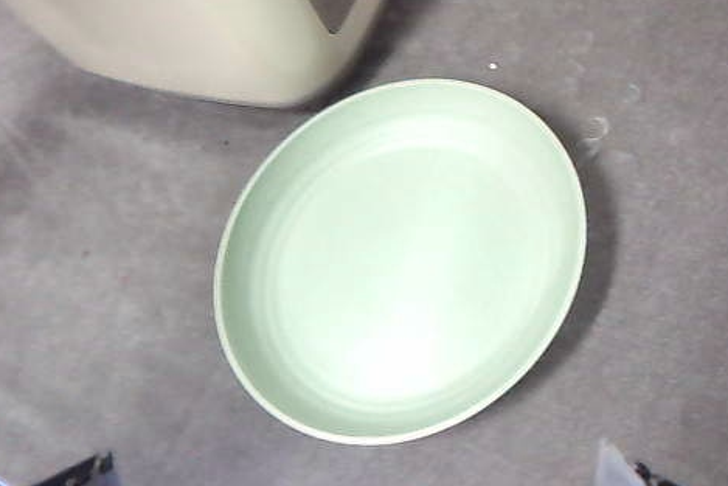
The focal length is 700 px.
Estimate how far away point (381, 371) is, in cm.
35.3
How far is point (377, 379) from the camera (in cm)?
35.2
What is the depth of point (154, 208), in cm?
45.5
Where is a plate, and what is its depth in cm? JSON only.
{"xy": [401, 263], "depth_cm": 36.6}
